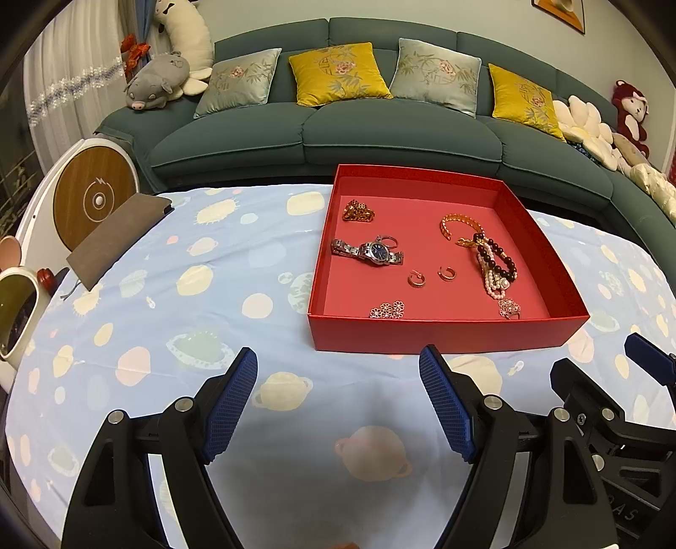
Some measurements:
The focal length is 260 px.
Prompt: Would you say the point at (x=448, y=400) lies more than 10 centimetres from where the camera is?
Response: No

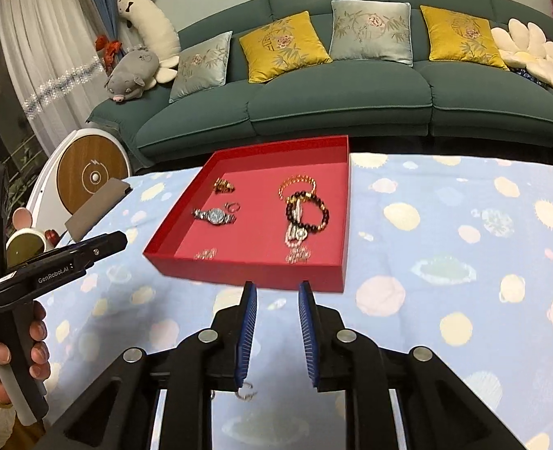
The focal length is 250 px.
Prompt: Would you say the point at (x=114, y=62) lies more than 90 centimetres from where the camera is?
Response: Yes

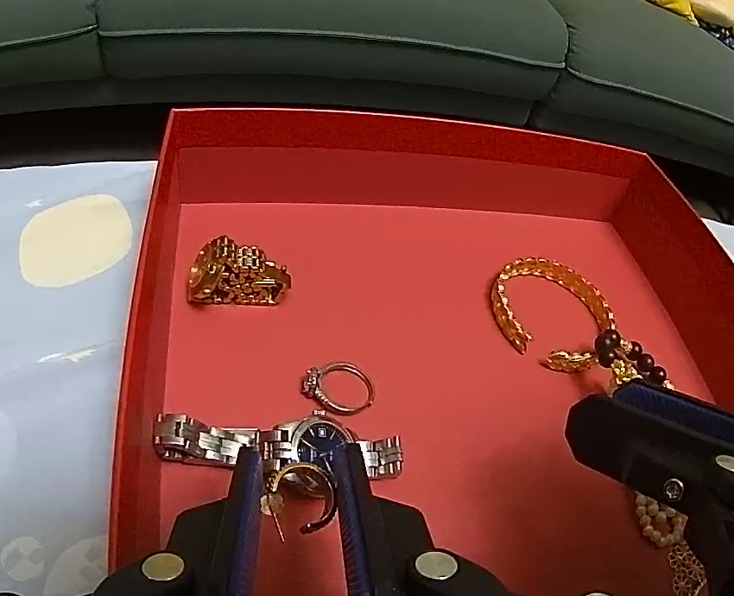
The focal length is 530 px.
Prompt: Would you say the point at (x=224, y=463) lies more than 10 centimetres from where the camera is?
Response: Yes

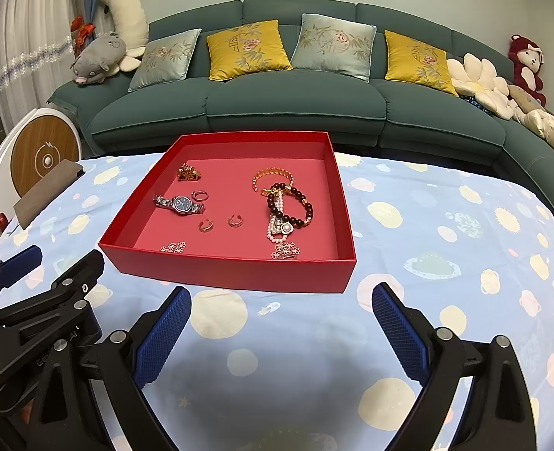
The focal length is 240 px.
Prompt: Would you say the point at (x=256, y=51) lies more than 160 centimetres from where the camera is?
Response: No

